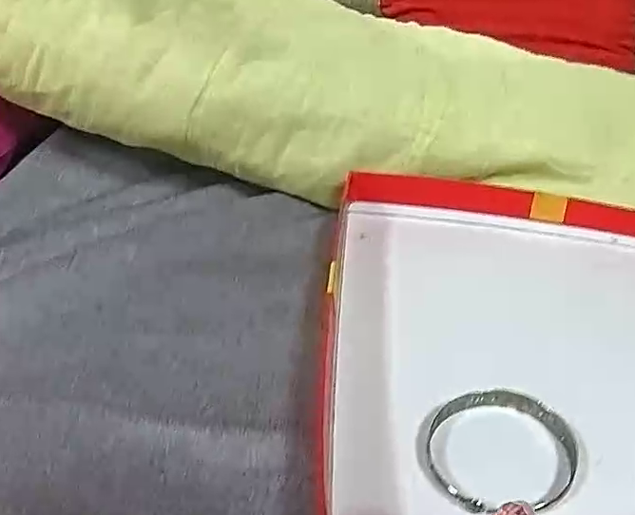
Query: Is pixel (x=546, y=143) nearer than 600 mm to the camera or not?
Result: yes
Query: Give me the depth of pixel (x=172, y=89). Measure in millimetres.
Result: 368 mm
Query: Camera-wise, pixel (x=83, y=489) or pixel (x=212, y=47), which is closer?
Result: pixel (x=83, y=489)
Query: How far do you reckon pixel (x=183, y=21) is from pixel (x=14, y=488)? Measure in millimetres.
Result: 327 mm
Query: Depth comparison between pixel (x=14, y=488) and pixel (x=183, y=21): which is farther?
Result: pixel (x=183, y=21)
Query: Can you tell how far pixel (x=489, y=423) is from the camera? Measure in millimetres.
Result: 231 mm
